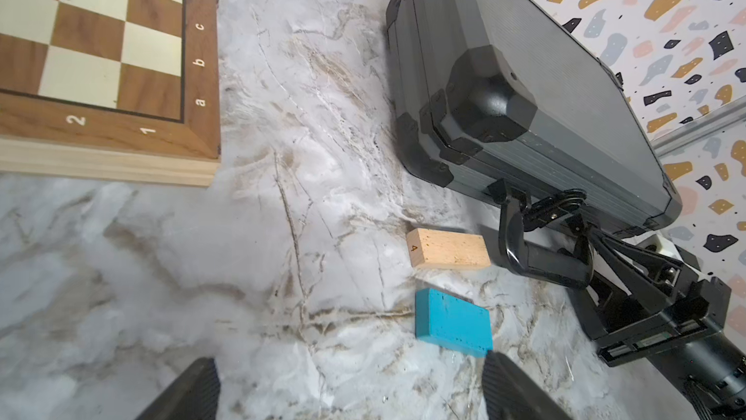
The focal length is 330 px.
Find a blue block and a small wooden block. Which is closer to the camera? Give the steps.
Blue block: pixel (452, 323), depth ≈ 22.0 cm
Small wooden block: pixel (439, 250), depth ≈ 24.4 cm
Depths: 22.0 < 24.4
Closer to the camera: blue block
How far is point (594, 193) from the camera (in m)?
0.292
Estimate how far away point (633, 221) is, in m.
0.330
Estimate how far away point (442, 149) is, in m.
0.248
